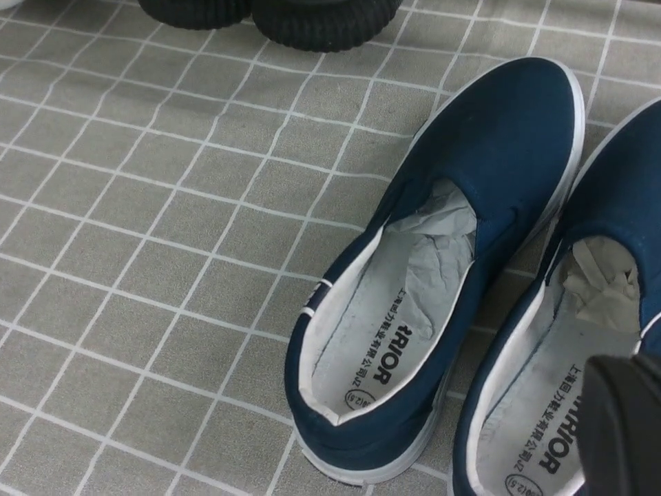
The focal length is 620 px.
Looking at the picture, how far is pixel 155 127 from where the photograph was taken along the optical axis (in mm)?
463

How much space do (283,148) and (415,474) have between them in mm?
231

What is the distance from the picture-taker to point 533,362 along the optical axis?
301mm

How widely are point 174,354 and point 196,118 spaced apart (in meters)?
0.18

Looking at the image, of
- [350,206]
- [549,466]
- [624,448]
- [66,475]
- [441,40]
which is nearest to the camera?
[624,448]

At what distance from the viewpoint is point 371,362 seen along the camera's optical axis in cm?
31.5

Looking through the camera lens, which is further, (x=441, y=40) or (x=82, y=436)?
(x=441, y=40)

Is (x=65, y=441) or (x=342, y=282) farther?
(x=65, y=441)

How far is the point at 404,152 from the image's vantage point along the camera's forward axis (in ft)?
1.34

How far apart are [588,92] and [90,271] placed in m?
0.34

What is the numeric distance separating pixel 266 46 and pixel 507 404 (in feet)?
1.08

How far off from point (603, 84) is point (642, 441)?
14.81 inches

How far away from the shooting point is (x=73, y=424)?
1.173ft

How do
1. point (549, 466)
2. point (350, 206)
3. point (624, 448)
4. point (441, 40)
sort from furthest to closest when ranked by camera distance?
1. point (441, 40)
2. point (350, 206)
3. point (549, 466)
4. point (624, 448)

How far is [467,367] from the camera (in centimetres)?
32.6

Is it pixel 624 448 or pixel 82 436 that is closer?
pixel 624 448

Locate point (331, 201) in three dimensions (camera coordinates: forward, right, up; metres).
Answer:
(0.399, 0.001, 0.030)

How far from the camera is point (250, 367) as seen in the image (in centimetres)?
35.2

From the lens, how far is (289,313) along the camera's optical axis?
364 millimetres

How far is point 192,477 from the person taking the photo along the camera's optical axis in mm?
328

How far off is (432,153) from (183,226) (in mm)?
182

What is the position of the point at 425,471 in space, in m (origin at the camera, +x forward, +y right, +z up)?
(0.303, 0.046, -0.109)

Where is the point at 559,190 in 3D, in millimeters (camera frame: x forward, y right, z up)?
(321, 119, 30)
